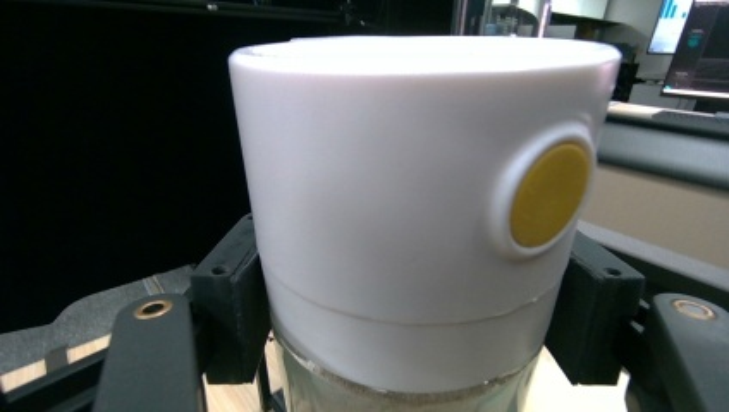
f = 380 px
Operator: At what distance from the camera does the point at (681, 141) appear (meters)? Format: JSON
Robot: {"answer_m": 1.17}
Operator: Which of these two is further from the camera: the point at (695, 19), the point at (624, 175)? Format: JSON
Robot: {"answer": "point at (695, 19)"}
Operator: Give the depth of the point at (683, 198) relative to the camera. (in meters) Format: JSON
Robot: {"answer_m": 1.19}
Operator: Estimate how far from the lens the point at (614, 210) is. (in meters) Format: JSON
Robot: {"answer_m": 1.35}
